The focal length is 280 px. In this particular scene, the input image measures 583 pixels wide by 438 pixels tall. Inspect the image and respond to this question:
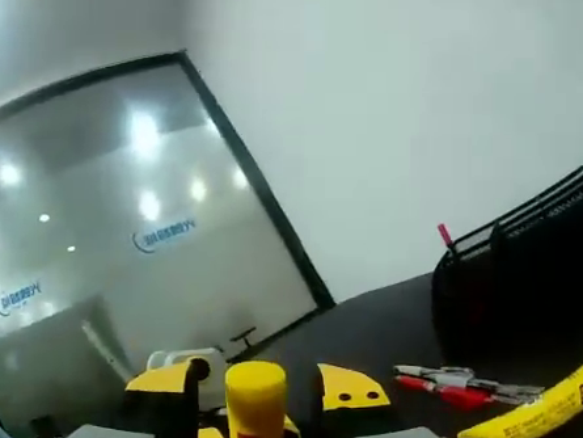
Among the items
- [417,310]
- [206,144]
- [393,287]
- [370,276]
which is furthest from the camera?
[206,144]

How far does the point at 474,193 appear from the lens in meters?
0.499

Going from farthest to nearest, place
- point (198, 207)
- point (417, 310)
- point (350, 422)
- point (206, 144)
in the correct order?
1. point (206, 144)
2. point (198, 207)
3. point (417, 310)
4. point (350, 422)

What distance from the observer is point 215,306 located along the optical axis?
893 millimetres

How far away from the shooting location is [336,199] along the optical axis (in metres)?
0.852

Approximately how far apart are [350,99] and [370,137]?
0.371ft

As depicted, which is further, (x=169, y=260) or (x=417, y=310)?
(x=169, y=260)

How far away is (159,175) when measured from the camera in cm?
99.8

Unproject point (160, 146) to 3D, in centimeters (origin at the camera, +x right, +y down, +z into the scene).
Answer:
(-54.3, -31.8, 105.1)

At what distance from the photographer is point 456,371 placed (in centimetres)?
19.9

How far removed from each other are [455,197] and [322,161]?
417mm

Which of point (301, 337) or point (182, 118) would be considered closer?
point (301, 337)

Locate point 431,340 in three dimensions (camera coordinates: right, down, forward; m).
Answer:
(0.192, 0.156, 0.311)

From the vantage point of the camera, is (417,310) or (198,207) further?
(198,207)

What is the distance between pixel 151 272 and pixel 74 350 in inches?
15.93

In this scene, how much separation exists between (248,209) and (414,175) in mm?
677

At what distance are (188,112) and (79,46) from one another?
73.4cm

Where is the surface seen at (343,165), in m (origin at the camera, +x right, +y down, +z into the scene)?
(0.152, -0.153, 0.778)

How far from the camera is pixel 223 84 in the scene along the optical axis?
1.117 m

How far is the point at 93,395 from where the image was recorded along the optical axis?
59.0cm

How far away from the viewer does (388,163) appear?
2.157ft

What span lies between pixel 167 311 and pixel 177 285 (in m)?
0.099

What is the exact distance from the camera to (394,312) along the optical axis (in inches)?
20.51
